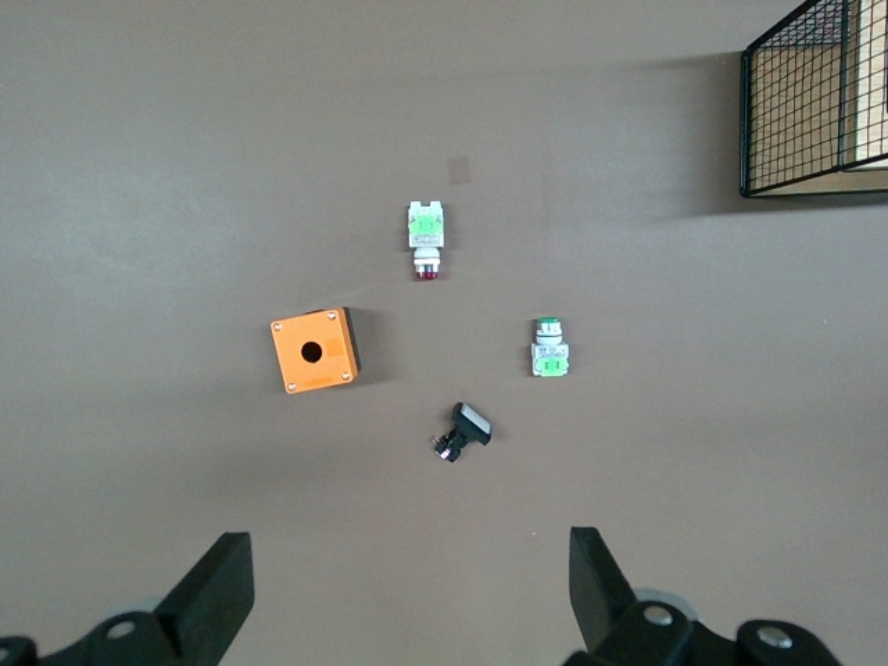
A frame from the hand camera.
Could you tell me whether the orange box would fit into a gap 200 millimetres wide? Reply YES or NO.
YES

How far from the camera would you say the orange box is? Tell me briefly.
Depth: 560 millimetres.

